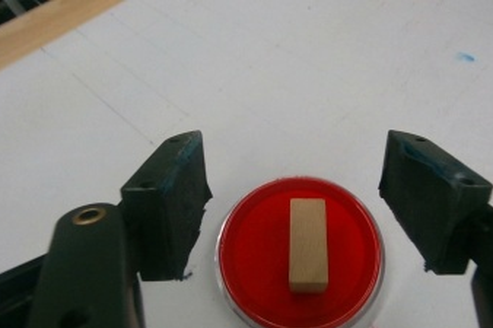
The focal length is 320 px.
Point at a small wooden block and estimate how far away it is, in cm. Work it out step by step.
Position in the image: (308, 245)
Edges: (290, 245), (327, 245)
Apparent size = 327 - 290 = 37 px
Real size ≈ 1.4 cm
Depth = focal length · real size / apparent size = 320 · 1.4 / 37 = 12.1 cm
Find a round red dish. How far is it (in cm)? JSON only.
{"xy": [261, 255], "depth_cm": 14.8}
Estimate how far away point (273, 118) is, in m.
0.206
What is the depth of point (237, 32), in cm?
25.3
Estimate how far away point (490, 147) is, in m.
0.186
